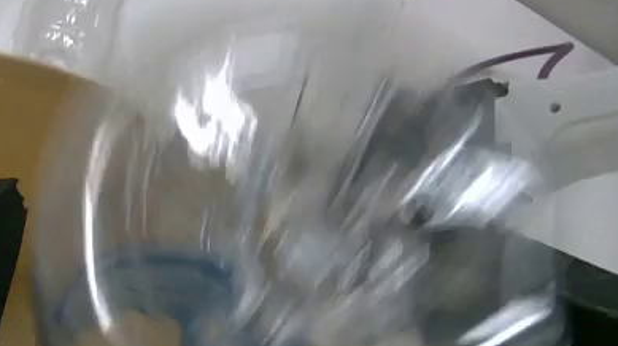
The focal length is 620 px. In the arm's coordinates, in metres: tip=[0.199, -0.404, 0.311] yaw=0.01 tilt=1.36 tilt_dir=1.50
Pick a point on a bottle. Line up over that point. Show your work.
Bottle: at (72, 5)
Where the gripper would land: (66, 339)
Error right in the picture ≈ -0.024 m
Error up in the picture ≈ 0.245 m
Picture right, in the arm's axes = (cos(yaw), sin(yaw)) = (cos(0.01), sin(0.01)) = (1.000, 0.010)
Picture up, in the arm's axes = (-sin(yaw), cos(yaw)) = (-0.010, 1.000)
Move = error right * picture right + error up * picture up = -0.024 * (1.000, 0.010) + 0.245 * (-0.010, 1.000) = (-0.026, 0.245) m
Target = tip + move = (0.199, -0.404) + (-0.026, 0.245) = (0.173, -0.159) m
Distance to move = sqrt((-0.026)^2 + 0.245^2) = 0.246 m
Lined up already (within 0.02 m)? 0.246 >= 0.02, so no
